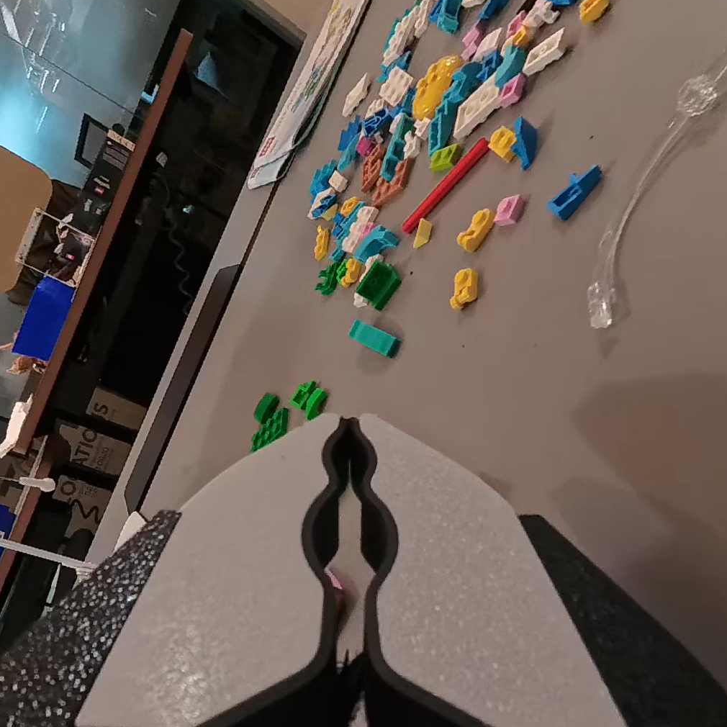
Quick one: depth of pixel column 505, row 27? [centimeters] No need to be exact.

27 centimeters

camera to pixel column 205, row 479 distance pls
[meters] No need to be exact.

0.37 meters

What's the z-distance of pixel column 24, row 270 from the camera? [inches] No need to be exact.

64 inches

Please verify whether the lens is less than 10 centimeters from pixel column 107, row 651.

Yes

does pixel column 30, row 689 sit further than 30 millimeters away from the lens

Yes

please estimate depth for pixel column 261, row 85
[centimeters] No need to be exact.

415 centimeters

